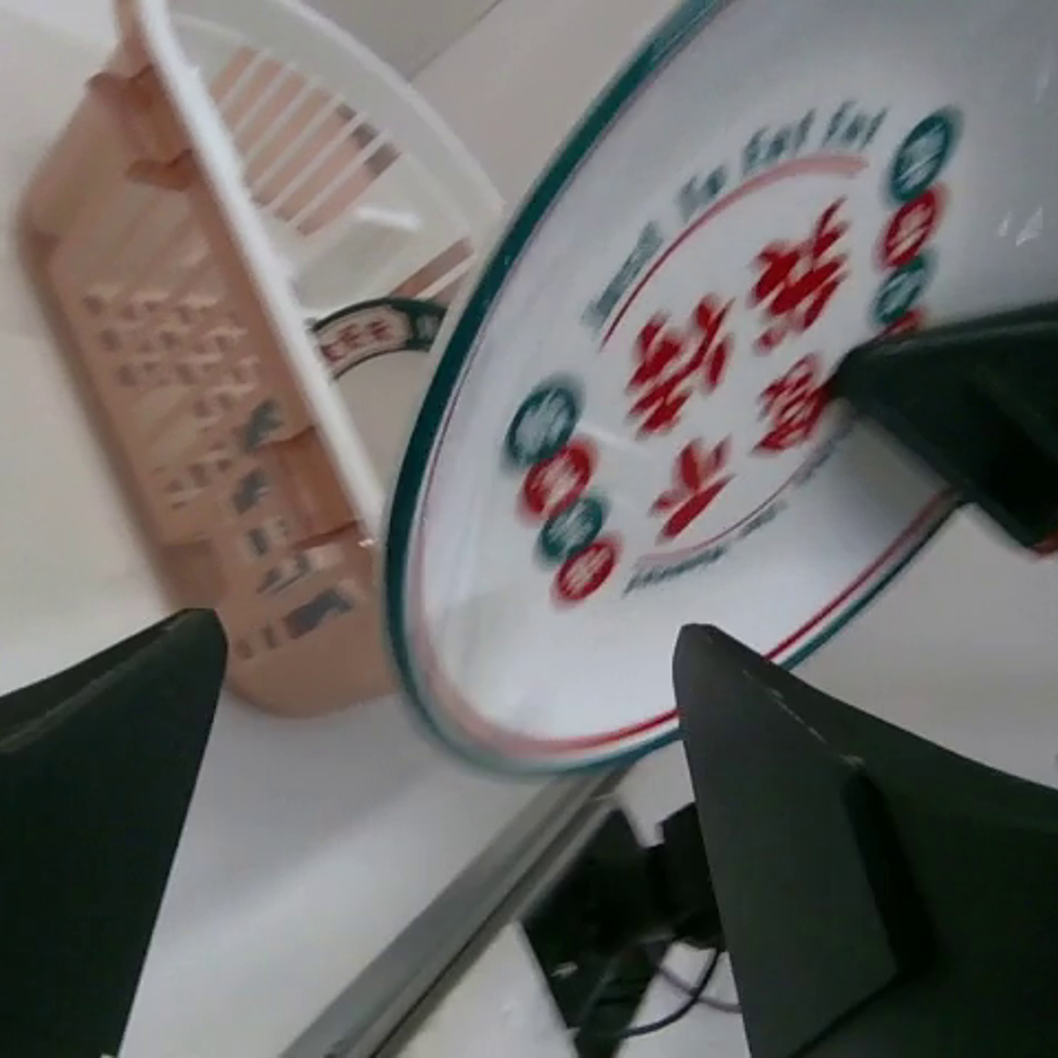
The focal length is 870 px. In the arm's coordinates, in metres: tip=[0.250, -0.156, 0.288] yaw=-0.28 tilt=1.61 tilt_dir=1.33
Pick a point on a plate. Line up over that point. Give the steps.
Plate: pixel (803, 177)
Going straight down, the gripper lands at: (423, 643)
Gap right in the picture ≈ 0.001 m
Gap up in the picture ≈ 0.062 m
Picture right, in the arm's axes = (cos(yaw), sin(yaw)) = (cos(-0.28), sin(-0.28)) = (0.961, -0.276)
Picture up, in the arm's axes = (-sin(yaw), cos(yaw)) = (0.276, 0.961)
Move = gap right × picture right + gap up × picture up = 0.001 × (0.961, -0.276) + 0.062 × (0.276, 0.961) = (0.018, 0.059) m
New position = tip + move = (0.250, -0.156) + (0.018, 0.059) = (0.268, -0.097) m
Distance to move = √(0.018² + 0.059²) = 0.062 m
Lined up to begin with (within 0.02 m)? 0.062 ≥ 0.02, so no
